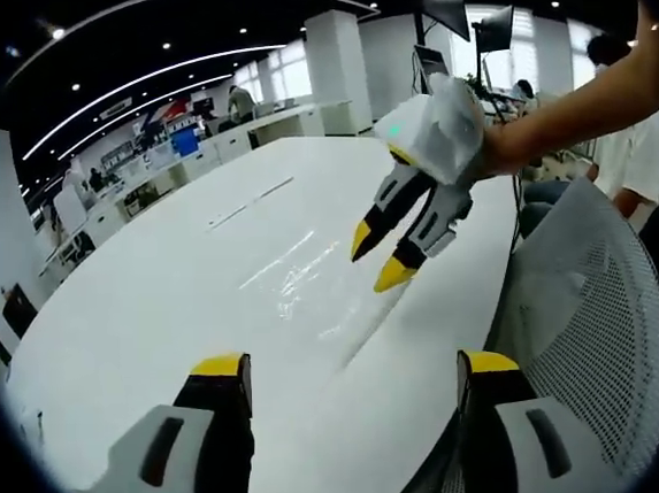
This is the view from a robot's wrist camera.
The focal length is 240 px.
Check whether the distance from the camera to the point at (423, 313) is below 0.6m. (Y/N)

Y

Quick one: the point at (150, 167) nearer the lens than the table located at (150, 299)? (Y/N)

N

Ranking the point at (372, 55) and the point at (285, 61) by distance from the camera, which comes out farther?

point at (285, 61)

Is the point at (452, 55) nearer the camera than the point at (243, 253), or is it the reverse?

point at (243, 253)

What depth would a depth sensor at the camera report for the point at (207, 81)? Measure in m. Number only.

5.05

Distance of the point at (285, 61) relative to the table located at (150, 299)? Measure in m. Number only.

6.24

